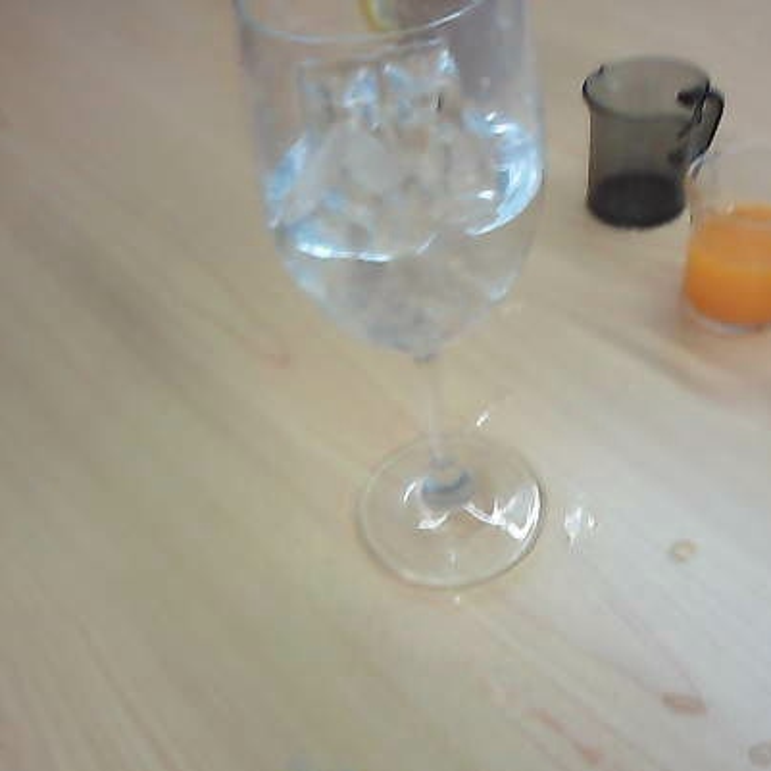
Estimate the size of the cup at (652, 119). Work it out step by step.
Physical size ≈ 8.4 cm
Edges: (652, 58), (652, 225)
Size in pixels = 225 − 58 = 167 px
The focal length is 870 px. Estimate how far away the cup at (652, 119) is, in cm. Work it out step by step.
Distance from the camera = focal length × physical size / size in pixels = 870 × 8.4 / 167 = 43.8 cm
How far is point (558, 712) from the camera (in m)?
0.288
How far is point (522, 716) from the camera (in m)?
0.288
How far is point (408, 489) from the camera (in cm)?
35.4
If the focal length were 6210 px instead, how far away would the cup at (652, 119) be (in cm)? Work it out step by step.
Distance from the camera = focal length × physical size / size in pixels = 6210 × 8.4 / 167 = 312.4 cm
